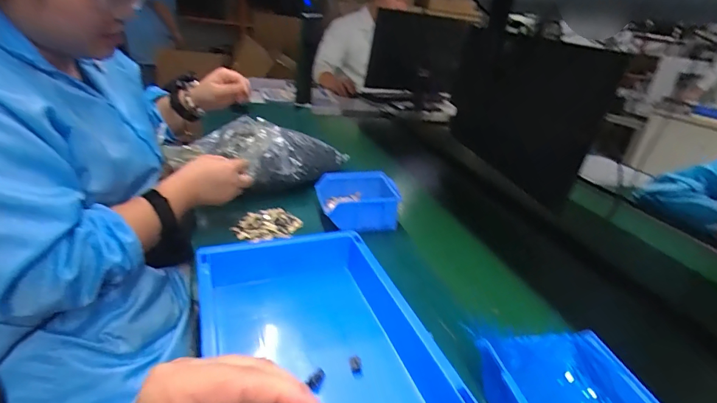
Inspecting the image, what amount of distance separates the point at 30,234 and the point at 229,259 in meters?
0.218

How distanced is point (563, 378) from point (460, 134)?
805 mm

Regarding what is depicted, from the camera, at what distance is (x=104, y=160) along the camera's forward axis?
57.0 centimetres

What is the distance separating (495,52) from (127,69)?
0.796 meters

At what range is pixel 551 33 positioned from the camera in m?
0.840

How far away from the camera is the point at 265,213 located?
698 millimetres

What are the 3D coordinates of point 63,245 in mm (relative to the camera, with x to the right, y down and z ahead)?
(-353, 53, 473)

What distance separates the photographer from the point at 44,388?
1.882 feet

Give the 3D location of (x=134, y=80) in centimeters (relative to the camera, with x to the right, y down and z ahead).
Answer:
(-45.2, -24.5, 79.8)

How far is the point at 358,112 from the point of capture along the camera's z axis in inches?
63.97

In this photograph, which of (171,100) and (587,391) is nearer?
(587,391)

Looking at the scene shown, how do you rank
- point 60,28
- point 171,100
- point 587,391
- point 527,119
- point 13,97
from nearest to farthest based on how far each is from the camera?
point 587,391
point 13,97
point 60,28
point 171,100
point 527,119

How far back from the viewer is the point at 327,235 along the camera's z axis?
544mm

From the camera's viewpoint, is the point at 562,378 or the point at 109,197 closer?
the point at 562,378

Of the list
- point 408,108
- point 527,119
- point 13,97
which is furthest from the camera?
point 408,108

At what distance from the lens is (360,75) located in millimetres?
2255

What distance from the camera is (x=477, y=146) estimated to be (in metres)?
1.117

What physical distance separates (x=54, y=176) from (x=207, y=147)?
28.4 centimetres

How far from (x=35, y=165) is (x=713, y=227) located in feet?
3.838

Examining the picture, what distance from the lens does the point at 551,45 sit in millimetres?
861

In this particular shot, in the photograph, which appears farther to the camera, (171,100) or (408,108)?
(408,108)

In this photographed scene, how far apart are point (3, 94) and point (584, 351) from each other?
2.265ft

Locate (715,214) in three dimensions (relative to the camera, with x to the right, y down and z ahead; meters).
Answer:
(0.775, 0.028, 0.860)
